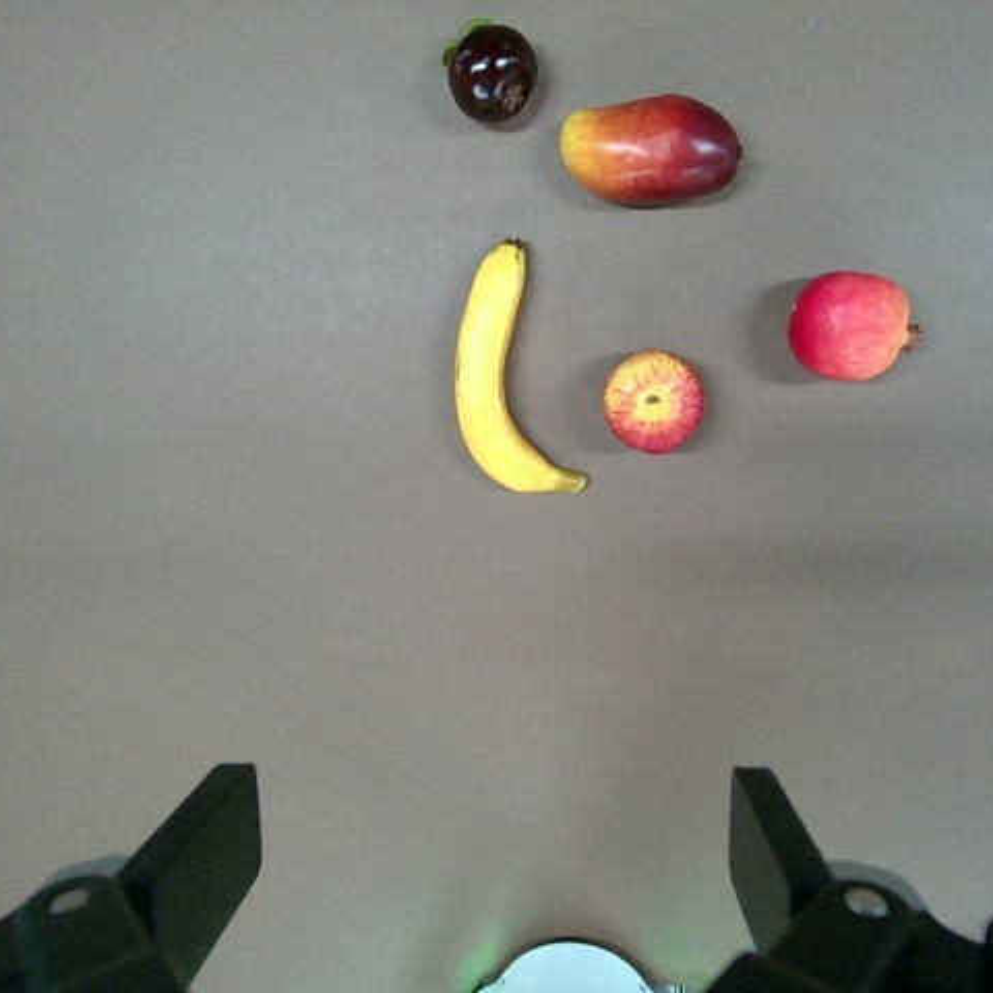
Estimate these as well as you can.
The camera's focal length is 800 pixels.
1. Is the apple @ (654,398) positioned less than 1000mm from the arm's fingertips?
Yes
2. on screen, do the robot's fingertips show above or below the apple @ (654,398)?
Below
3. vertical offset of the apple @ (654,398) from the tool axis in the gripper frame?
101mm up
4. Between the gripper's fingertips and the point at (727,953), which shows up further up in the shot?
The gripper's fingertips
